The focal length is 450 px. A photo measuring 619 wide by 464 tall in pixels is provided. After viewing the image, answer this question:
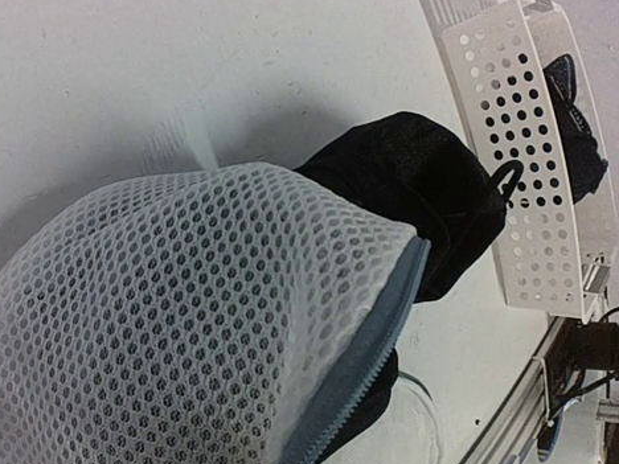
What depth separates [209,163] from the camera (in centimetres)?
20.8

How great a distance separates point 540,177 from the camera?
0.349 metres

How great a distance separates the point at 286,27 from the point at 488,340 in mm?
309

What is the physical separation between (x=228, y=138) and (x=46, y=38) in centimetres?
9.9

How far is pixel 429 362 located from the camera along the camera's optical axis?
1.031ft

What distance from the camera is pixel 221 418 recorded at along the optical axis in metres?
0.101

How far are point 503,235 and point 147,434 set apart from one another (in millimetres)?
364

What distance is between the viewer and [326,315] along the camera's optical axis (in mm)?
90

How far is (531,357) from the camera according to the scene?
455mm

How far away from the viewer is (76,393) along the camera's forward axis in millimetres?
110

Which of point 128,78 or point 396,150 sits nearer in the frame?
point 128,78

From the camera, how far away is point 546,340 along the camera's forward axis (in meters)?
0.477

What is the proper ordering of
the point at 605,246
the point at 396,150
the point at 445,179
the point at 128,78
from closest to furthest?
the point at 128,78 → the point at 396,150 → the point at 445,179 → the point at 605,246

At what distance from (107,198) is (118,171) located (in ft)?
0.116

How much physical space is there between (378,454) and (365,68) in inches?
10.09

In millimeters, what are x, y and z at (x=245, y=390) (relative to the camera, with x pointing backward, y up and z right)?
(-102, -38, -15)

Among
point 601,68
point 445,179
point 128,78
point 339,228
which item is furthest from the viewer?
point 601,68

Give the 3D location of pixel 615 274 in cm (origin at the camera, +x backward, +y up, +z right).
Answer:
(-61.5, -6.1, 49.5)

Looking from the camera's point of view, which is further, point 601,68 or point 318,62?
point 601,68

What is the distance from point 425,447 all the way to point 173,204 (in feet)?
0.915

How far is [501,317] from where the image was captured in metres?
0.402

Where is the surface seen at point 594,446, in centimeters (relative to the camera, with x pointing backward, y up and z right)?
(-69.9, -40.7, 57.0)

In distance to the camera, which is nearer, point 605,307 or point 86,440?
point 86,440
